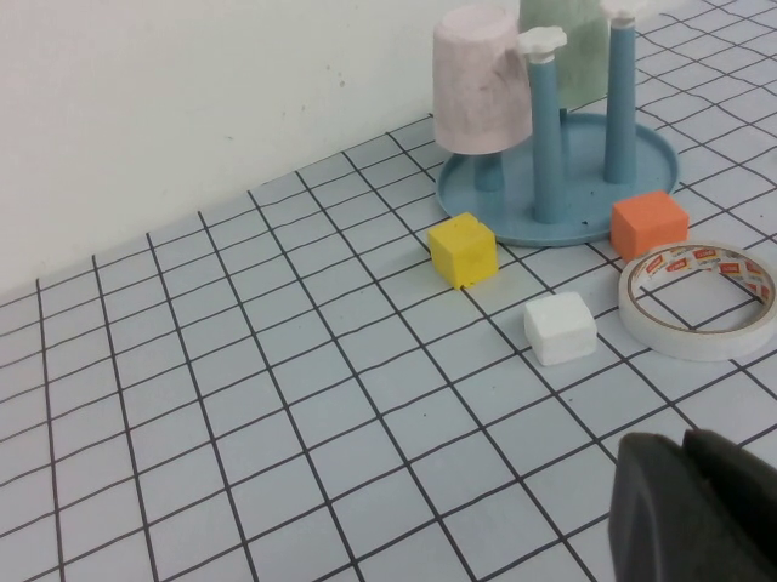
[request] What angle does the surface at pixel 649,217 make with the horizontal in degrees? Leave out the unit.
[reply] 3
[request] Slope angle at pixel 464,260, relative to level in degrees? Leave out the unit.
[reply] 87
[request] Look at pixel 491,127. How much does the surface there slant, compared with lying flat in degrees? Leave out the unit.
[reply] 88
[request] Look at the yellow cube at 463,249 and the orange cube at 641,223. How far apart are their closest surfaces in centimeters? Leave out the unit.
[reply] 7.8
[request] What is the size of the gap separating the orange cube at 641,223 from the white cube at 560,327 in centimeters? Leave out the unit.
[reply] 6.4
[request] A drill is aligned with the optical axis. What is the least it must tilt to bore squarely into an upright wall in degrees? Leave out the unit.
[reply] 38
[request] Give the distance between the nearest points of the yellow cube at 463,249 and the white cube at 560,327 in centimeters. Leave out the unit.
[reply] 6.7
